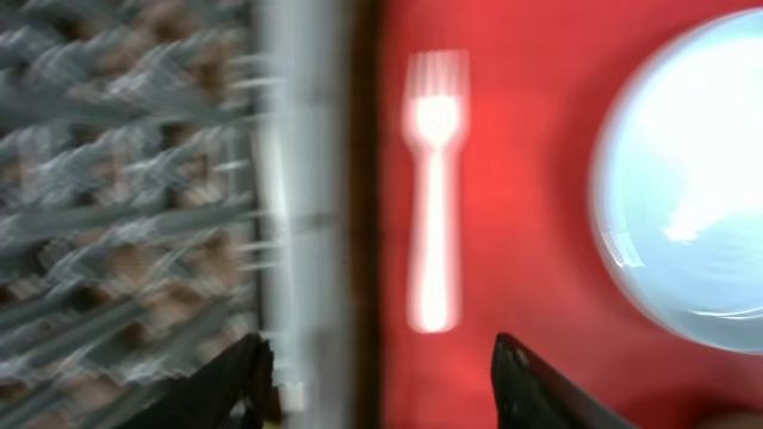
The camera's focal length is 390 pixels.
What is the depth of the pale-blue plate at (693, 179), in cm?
21.6
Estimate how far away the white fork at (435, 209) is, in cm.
22.0
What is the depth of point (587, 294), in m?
0.23
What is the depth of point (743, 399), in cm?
23.7
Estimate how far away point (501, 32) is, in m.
0.21
